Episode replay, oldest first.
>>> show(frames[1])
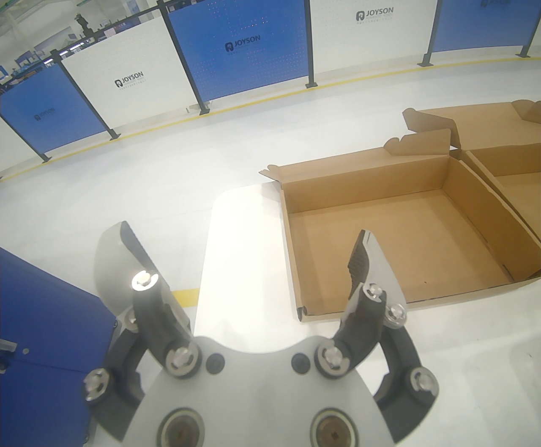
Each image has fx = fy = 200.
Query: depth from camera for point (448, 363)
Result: 0.22 m.
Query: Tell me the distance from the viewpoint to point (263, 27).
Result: 2.23 m.
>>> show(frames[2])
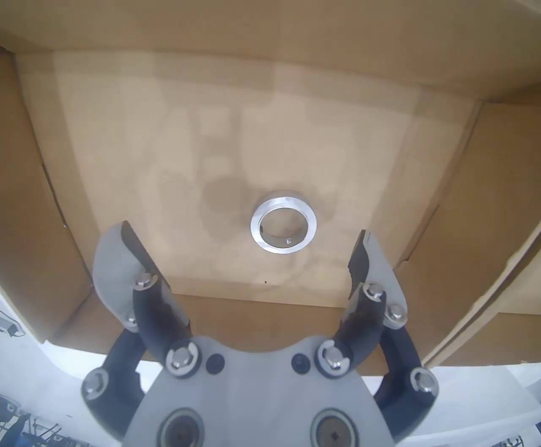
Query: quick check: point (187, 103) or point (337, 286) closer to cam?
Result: Point (187, 103).
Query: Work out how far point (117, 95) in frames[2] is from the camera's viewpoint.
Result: 0.12 m.
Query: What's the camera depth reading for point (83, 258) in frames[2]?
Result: 0.19 m.
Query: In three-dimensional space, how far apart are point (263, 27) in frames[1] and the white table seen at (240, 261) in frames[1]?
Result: 2.99 m.
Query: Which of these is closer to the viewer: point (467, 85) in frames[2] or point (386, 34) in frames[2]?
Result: Point (386, 34) in frames[2].
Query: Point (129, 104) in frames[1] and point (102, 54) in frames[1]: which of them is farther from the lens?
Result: Point (129, 104) in frames[1].
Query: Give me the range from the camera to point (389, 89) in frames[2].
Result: 0.12 m.
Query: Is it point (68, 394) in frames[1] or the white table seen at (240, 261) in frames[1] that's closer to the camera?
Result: The white table seen at (240, 261) in frames[1].
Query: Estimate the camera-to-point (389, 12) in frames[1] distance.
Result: 2.06 m.
